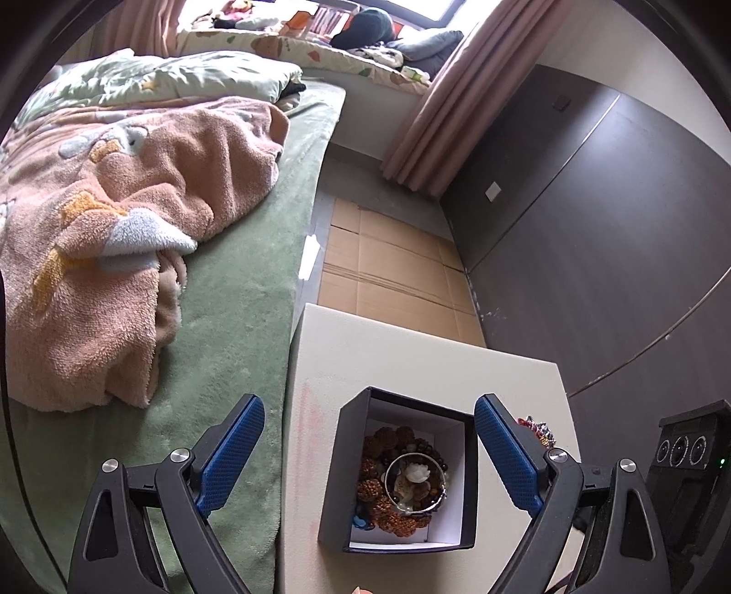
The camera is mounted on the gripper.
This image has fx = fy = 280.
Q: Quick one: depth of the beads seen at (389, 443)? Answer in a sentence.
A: The camera depth at the beads seen at (389, 443) is 21 centimeters.
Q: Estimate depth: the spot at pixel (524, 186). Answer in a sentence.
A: The distance from the camera to the spot at pixel (524, 186) is 101 centimeters.
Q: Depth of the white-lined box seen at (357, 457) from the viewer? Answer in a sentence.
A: The range from the camera to the white-lined box seen at (357, 457) is 16 centimeters.
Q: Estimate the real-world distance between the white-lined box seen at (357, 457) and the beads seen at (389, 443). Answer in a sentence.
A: Between the white-lined box seen at (357, 457) and the beads seen at (389, 443), the distance is 5 centimeters.
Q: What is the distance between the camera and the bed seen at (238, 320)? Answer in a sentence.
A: The camera depth at the bed seen at (238, 320) is 24 centimeters.
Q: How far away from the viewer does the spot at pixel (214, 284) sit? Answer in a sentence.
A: The spot at pixel (214, 284) appears at a camera distance of 25 centimeters.
